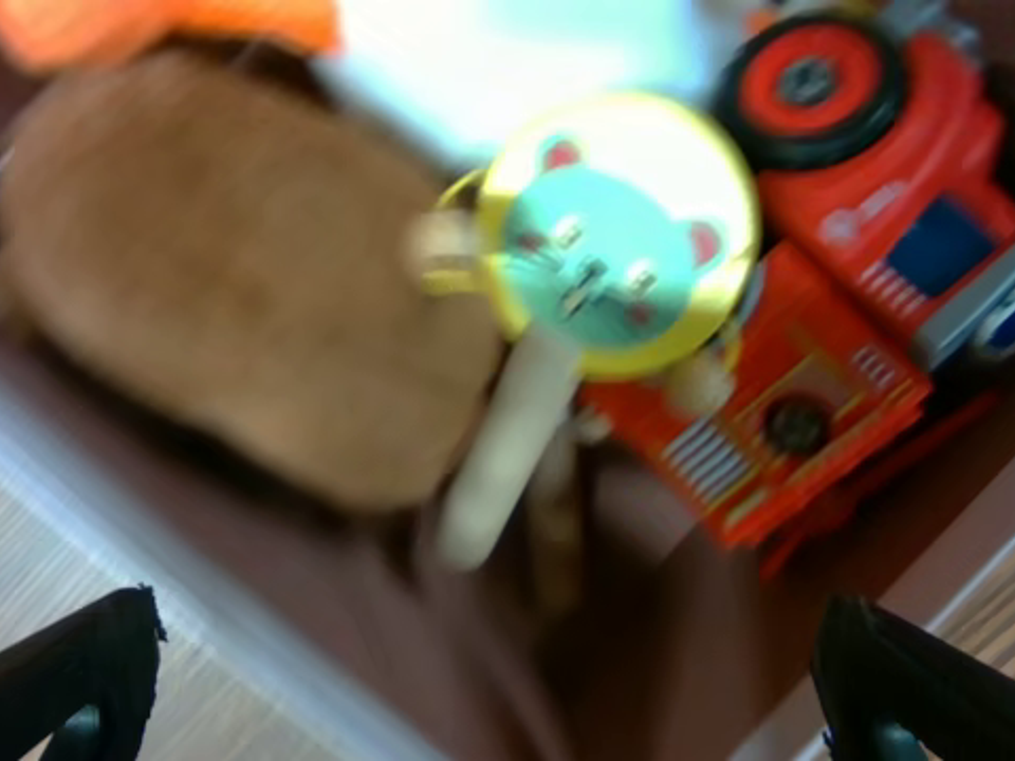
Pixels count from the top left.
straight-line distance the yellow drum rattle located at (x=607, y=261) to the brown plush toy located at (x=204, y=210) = 7 cm
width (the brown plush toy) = 6 cm
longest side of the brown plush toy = 9 cm
